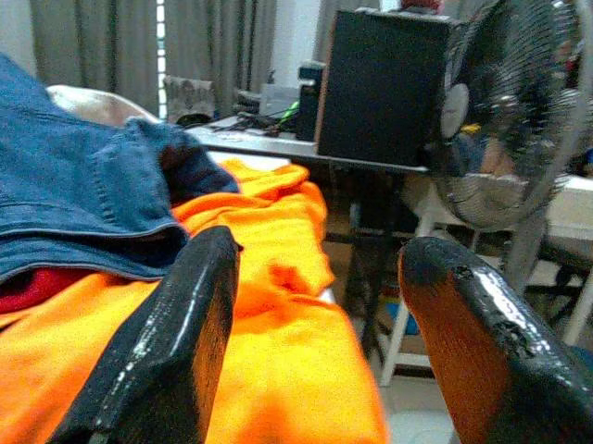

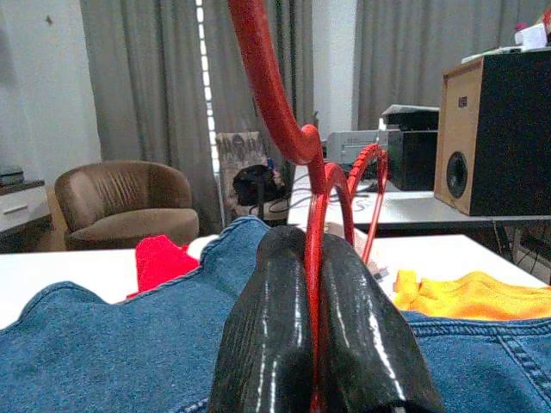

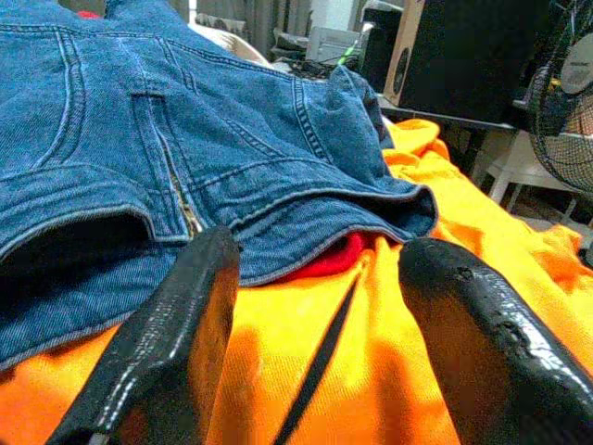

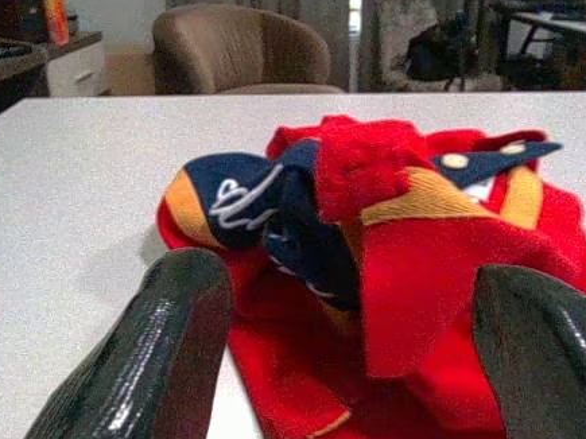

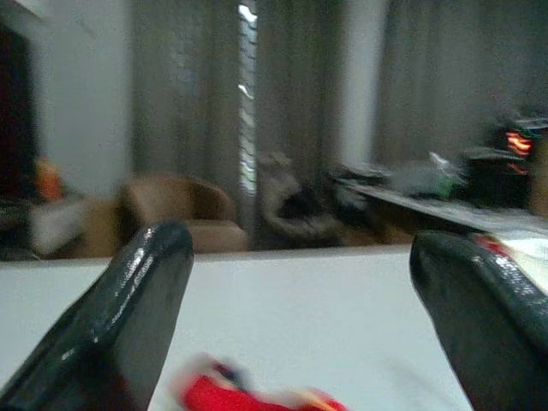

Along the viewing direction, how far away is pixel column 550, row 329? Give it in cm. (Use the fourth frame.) 7.3
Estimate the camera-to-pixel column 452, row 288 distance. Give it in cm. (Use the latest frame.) 8.0
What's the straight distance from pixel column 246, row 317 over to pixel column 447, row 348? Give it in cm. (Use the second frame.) 19.7
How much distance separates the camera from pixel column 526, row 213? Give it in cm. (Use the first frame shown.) 63.5
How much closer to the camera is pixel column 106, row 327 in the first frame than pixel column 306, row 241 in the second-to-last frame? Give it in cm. 6.1
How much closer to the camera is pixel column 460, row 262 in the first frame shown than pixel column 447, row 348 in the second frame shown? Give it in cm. 13.5
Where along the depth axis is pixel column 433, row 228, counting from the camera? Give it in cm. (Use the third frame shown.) 25.8
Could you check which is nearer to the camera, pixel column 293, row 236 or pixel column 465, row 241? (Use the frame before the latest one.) pixel column 465, row 241
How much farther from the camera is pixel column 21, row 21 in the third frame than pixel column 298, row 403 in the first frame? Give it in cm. 7.9
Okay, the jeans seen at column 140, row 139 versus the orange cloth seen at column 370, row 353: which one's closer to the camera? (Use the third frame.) orange cloth
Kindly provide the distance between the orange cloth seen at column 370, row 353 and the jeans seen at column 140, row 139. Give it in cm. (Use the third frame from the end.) 15.5
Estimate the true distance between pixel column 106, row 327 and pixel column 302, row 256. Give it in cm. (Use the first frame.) 19.6
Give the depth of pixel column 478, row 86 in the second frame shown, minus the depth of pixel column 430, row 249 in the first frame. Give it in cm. 68.2
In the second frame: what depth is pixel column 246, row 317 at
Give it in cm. 6.5
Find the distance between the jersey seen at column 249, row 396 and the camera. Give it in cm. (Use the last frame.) 28.2
